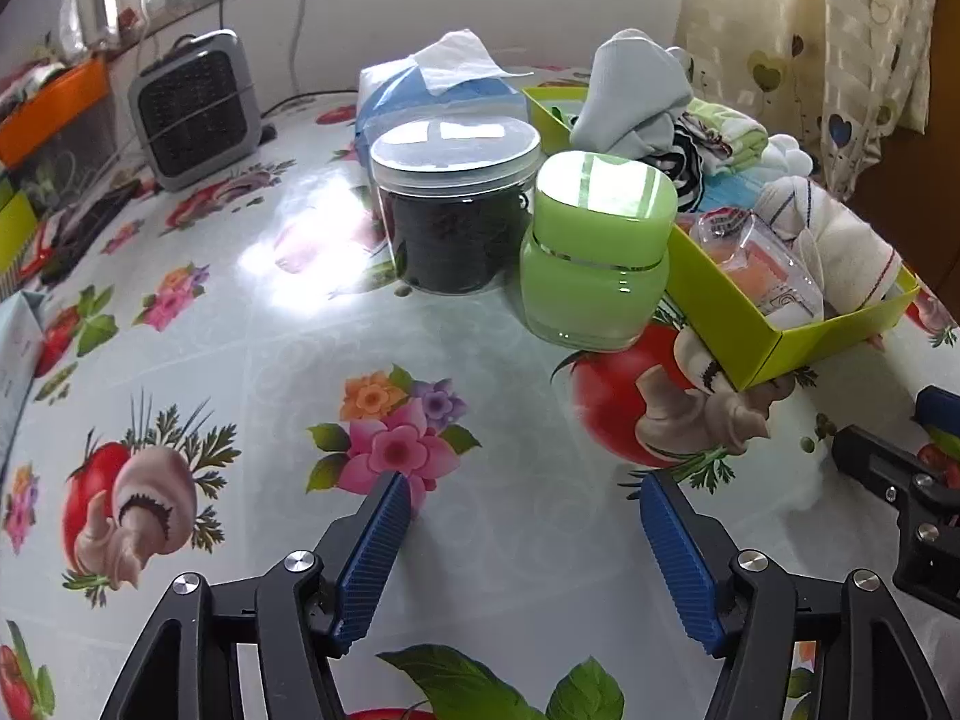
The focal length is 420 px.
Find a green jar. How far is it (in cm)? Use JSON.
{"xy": [599, 243], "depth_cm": 12.1}
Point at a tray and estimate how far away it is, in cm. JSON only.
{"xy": [729, 311], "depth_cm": 14.0}
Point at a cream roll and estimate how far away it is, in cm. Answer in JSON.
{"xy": [831, 238], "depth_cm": 14.3}
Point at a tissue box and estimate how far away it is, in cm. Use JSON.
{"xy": [428, 80], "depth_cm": 17.4}
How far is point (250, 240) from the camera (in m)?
0.205
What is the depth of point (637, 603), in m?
0.104
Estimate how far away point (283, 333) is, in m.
0.162
